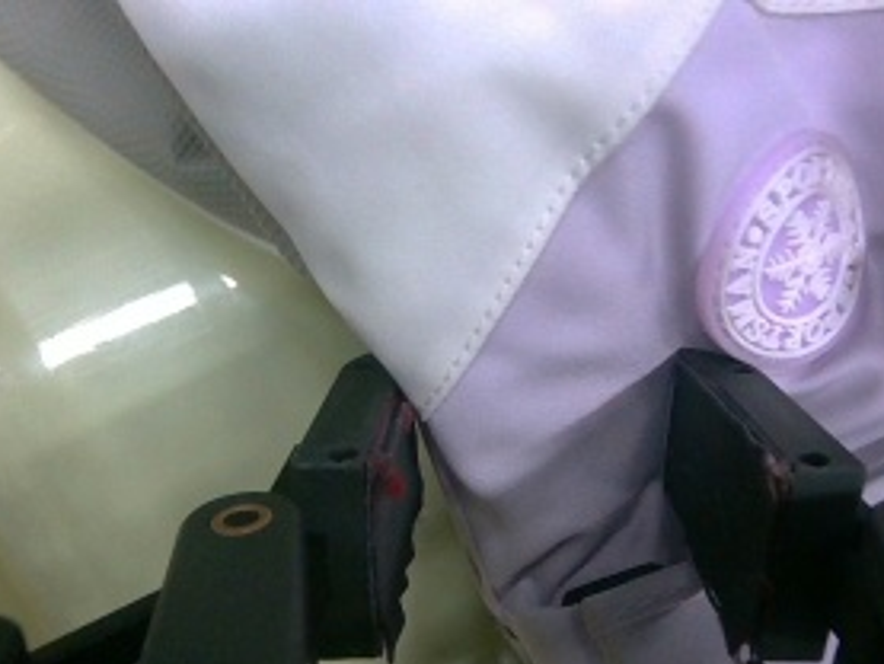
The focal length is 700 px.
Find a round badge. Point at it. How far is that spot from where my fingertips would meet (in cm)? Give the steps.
Where the fingertips would meet: pixel (541, 429), depth ≈ 11.4 cm
Round badge: pixel (780, 272), depth ≈ 8.0 cm
Forward = object depth - fingertip depth = 8.0 - 11.4 = -3.4 cm
Right of the fingertips ≈ 2.5 cm
Down from the fingertips ≈ -2.0 cm
Distance = sqrt(forward^2 + right^2 + down^2) = sqrt((-3.4)^2 + 2.5^2 + (-2.0)^2) = 4.7 cm
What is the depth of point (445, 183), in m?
0.067
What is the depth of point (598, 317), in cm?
7.7
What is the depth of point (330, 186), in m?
0.068
